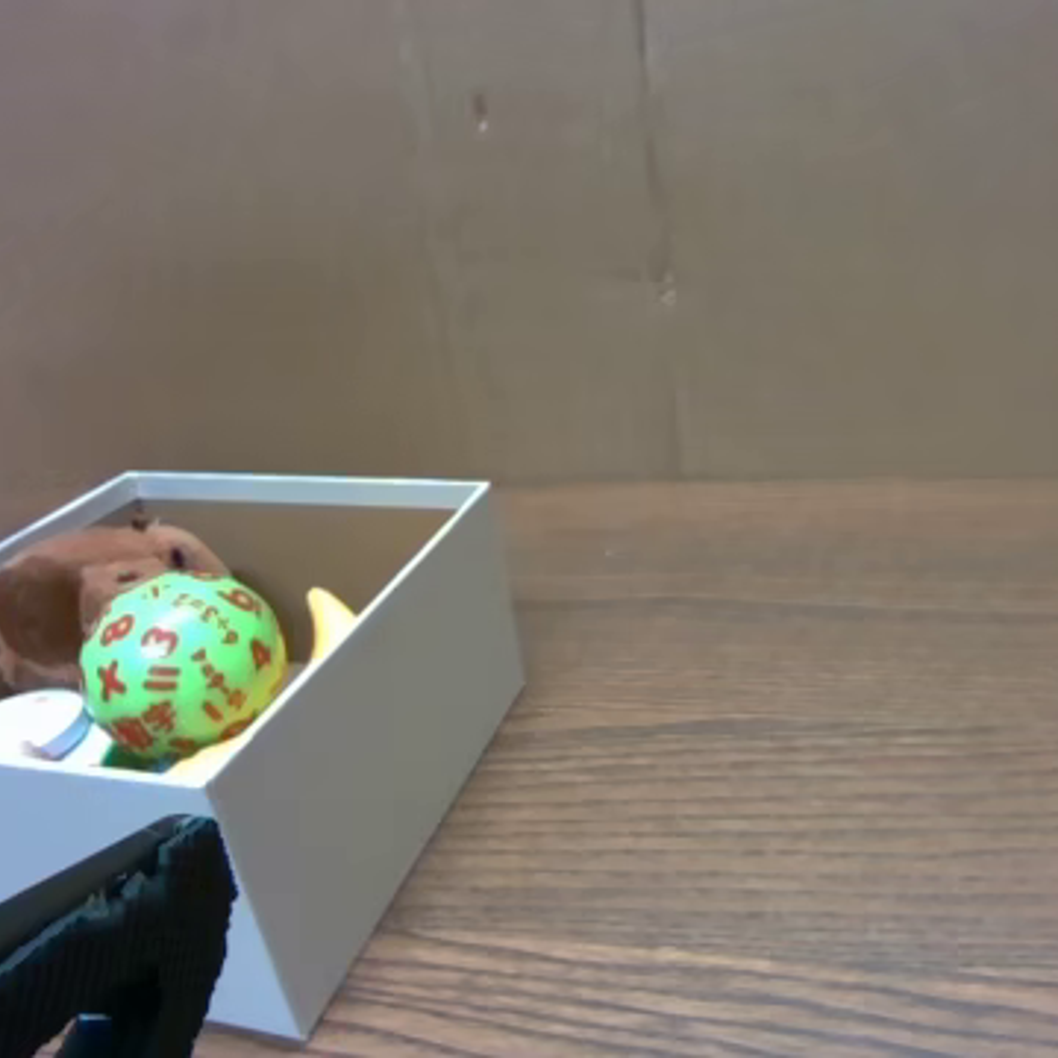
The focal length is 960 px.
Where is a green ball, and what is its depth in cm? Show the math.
Position in the image: (183, 650)
Edge pixels: (149, 583), (214, 741)
Size in the image = √((214 - 149)² + (741 - 583)²) = 171 px
Actual size ≈ 5.8 cm
Depth = focal length × actual size / size in the image = 960 × 5.8 / 171 = 32.6 cm
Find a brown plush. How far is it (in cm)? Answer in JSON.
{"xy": [51, 589], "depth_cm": 35.2}
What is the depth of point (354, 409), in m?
0.657
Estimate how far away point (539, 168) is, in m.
0.567
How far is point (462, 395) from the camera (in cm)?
64.0
